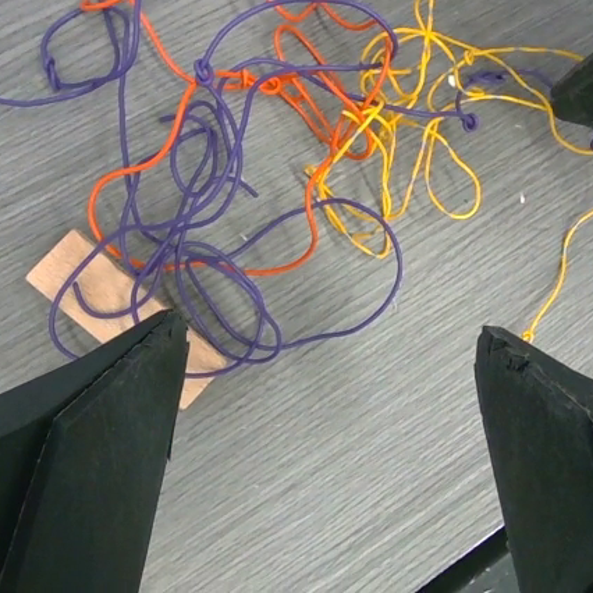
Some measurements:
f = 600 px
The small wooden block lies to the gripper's left.
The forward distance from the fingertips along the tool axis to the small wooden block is 53 mm.
